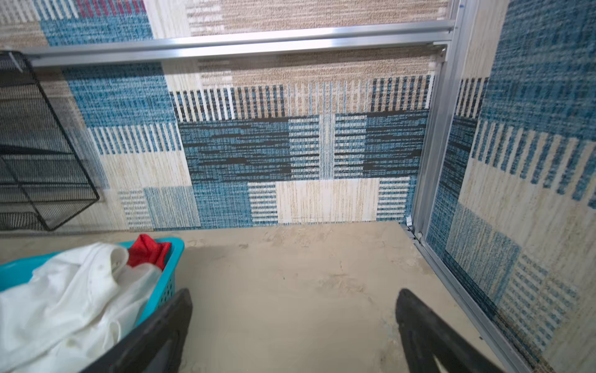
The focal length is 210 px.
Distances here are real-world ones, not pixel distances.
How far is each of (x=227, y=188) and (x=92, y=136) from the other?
1.081 ft

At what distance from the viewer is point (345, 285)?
0.367 m

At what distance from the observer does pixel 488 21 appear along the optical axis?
32.2 centimetres

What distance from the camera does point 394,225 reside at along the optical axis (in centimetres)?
51.3

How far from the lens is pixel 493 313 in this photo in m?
0.343

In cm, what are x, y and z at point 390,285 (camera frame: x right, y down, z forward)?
(16.7, 16.4, 36.4)

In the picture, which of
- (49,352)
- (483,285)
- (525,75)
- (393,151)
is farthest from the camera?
(393,151)

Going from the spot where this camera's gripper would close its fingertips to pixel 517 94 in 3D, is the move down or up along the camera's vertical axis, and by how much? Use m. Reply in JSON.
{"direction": "up", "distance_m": 0.166}

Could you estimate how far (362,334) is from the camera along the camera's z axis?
0.293 m

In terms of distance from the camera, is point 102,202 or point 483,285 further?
point 102,202

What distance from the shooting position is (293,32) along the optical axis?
1.220 ft

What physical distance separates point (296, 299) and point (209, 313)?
0.461 feet

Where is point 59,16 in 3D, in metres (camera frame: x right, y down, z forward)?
(-0.444, -0.297, 0.396)

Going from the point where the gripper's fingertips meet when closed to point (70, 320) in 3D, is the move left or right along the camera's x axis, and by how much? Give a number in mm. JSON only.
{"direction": "left", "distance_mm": 217}

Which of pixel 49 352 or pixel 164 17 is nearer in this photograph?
pixel 49 352

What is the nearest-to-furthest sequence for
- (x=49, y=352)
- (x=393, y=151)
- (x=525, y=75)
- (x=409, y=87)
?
(x=49, y=352)
(x=525, y=75)
(x=409, y=87)
(x=393, y=151)

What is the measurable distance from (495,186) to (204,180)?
1.887 feet

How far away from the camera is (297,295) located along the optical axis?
0.353m

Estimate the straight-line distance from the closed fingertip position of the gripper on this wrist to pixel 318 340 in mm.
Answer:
248

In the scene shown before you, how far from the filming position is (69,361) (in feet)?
0.604

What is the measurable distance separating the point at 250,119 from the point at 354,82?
0.232 metres

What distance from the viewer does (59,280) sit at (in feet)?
0.749

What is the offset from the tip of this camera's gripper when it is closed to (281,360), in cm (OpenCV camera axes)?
(-1.6, 16.2, 17.5)

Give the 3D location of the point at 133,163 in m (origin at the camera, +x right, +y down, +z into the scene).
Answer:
(-0.396, -0.048, 0.513)

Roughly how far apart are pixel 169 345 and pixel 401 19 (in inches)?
20.48

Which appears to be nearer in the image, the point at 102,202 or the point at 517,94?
the point at 517,94
